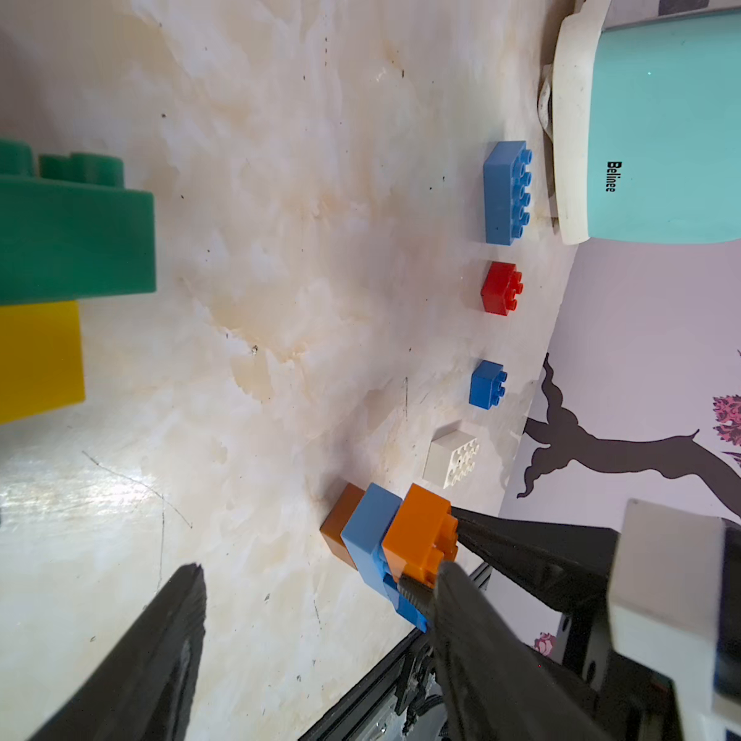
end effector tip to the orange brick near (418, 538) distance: 10 cm
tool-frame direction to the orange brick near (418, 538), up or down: down
